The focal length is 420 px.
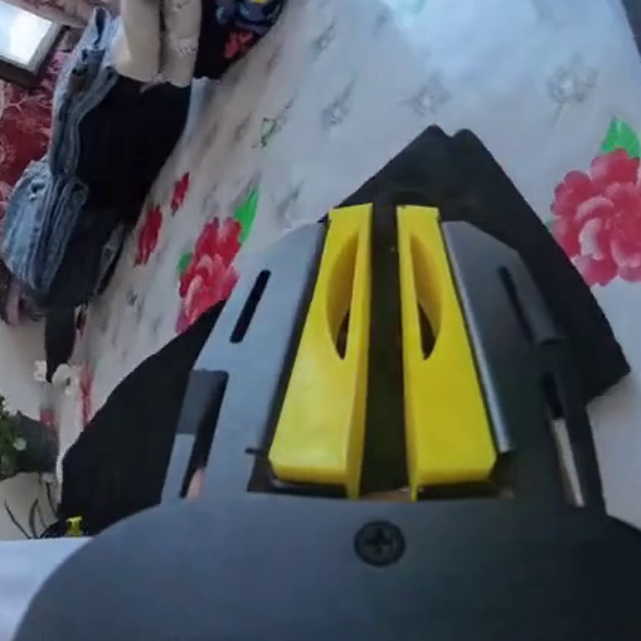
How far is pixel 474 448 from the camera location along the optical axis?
66 mm

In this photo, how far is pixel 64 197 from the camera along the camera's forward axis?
0.79 m

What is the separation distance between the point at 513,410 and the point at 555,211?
183 mm

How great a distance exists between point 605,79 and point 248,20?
0.53m

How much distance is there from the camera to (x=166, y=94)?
70.0 centimetres

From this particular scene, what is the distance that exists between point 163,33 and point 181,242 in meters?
0.33

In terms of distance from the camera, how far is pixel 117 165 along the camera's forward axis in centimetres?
77.0

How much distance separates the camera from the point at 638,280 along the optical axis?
6.61 inches

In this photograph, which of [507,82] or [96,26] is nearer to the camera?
[507,82]

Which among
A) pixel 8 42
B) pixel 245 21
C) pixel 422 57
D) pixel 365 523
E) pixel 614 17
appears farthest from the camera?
pixel 8 42

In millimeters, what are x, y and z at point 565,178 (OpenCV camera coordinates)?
(138, -75, 199)

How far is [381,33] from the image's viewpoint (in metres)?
0.33

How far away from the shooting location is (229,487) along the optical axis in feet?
0.22

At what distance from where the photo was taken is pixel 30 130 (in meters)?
1.35

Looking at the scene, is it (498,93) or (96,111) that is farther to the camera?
(96,111)

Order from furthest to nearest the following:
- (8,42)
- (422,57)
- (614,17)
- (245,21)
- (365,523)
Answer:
(8,42) > (245,21) > (422,57) > (614,17) > (365,523)

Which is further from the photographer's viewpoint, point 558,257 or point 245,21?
point 245,21

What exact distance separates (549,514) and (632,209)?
191 mm

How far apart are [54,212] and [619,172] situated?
0.98m

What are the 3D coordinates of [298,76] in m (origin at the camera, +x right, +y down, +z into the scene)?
(-0.032, -0.283, 0.436)

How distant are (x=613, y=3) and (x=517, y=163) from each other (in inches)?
5.04

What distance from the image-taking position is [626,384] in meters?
0.17

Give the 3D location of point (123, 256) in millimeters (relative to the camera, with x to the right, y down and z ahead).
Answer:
(-469, -133, 930)
